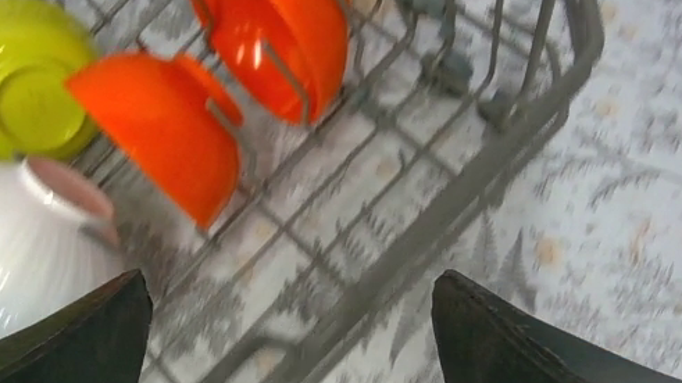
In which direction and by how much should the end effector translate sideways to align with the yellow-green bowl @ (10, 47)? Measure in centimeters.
left: 16.3
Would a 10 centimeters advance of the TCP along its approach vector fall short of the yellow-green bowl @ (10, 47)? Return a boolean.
true
